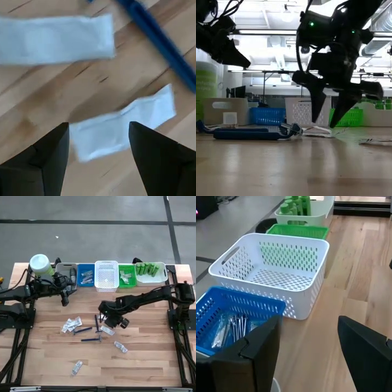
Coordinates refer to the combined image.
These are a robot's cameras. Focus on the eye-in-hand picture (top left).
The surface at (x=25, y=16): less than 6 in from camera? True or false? true
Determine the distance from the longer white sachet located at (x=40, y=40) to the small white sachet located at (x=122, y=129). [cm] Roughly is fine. 8 cm
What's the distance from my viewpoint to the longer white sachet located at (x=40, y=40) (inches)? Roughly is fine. 4 in
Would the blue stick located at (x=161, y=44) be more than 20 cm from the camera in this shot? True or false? false
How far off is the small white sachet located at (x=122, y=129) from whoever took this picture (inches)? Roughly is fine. 5 in
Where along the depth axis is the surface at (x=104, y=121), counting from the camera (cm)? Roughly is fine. 12 cm
